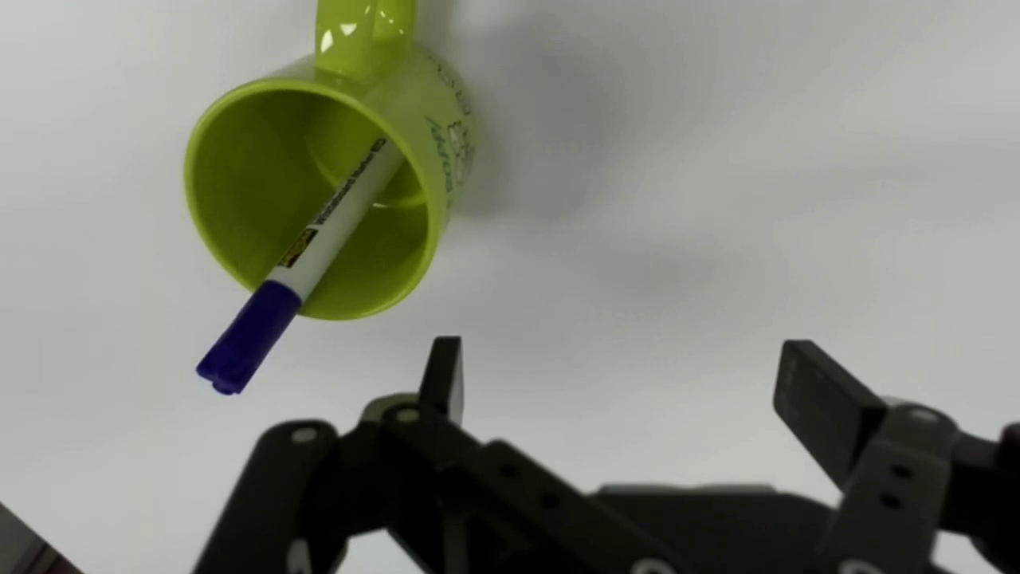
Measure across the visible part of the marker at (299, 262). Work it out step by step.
Real size ≈ 1.5 cm
Endpoints: (286, 252), (320, 278)
Size in pixels = √((320 - 286)² + (278 - 252)²) = 43 px
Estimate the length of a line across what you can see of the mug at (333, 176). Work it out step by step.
Real size ≈ 12.2 cm
Endpoints: (232, 275), (448, 65)
Size in pixels = √((448 - 232)² + (275 - 65)²) = 301 px
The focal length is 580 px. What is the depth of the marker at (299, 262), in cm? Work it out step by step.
Depth = focal length × real size / size in pixels = 580 × 1.5 / 43 = 20.2 cm
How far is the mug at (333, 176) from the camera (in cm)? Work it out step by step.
Depth = focal length × real size / size in pixels = 580 × 12.2 / 301 = 23.5 cm
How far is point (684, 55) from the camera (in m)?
0.246
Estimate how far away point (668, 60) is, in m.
0.248
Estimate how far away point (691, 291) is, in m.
0.306
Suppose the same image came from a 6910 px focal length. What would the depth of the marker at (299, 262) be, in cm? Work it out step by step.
Depth = focal length × real size / size in pixels = 6910 × 1.5 / 43 = 241.0 cm
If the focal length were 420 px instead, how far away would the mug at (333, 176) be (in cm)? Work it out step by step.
Depth = focal length × real size / size in pixels = 420 × 12.2 / 301 = 17.0 cm
